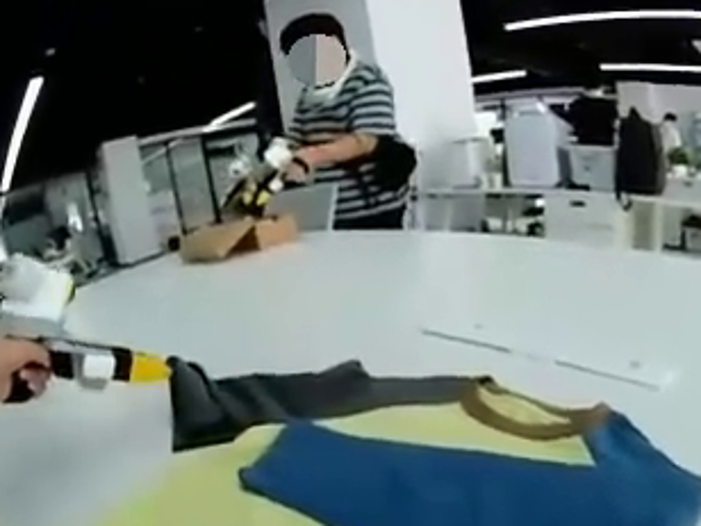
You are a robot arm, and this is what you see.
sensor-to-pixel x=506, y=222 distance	311 centimetres
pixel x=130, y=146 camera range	507 centimetres
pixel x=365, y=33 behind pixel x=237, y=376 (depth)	241 centimetres
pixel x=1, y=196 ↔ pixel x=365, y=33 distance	436 centimetres
